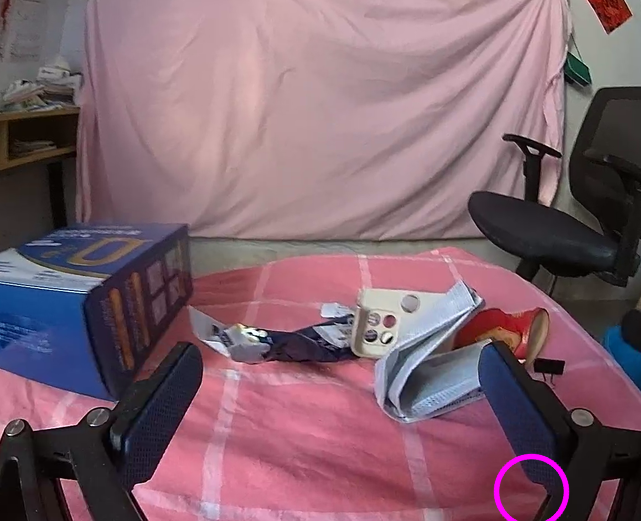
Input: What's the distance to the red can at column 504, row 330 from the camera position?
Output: Depth: 224 millimetres.
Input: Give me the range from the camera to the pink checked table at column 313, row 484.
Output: Depth: 141 millimetres.
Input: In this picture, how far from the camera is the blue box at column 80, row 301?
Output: I'd say 143 millimetres.
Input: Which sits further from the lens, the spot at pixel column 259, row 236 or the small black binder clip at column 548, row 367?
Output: The farther one is the spot at pixel column 259, row 236.
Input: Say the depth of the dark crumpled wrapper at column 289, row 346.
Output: Looks like 203 millimetres.
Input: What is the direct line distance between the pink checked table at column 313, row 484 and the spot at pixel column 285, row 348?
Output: Straight line: 86 millimetres.
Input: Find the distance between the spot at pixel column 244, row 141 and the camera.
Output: Depth: 1112 millimetres.
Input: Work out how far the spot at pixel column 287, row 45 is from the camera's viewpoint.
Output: It's roughly 994 millimetres from the lens.
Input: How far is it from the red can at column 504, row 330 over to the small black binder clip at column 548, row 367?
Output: Somewhere around 54 millimetres.
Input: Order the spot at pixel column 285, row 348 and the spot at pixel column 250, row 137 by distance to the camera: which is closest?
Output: The spot at pixel column 285, row 348 sits closer.
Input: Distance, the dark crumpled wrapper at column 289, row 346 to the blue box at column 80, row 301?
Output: Around 125 millimetres, point to point.
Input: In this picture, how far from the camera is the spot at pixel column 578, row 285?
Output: Roughly 1339 millimetres from the viewpoint.
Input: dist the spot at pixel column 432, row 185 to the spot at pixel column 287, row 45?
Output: Roughly 722 millimetres.
